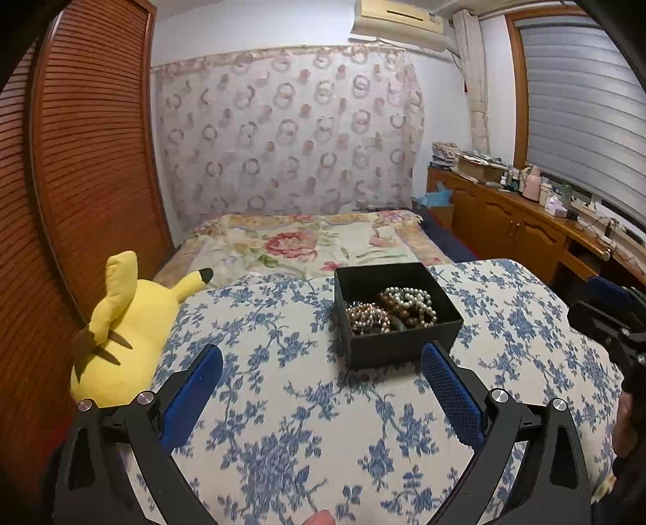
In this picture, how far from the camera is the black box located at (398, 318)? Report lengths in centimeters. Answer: about 28.8 cm
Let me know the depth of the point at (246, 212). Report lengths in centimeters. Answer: about 205.7 cm
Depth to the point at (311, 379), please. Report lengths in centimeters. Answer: about 25.0 cm
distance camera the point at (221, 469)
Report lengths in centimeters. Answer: about 15.8 cm
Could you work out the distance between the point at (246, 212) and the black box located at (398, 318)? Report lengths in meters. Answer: about 2.015 m
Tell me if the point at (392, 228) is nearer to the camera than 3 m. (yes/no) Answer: yes
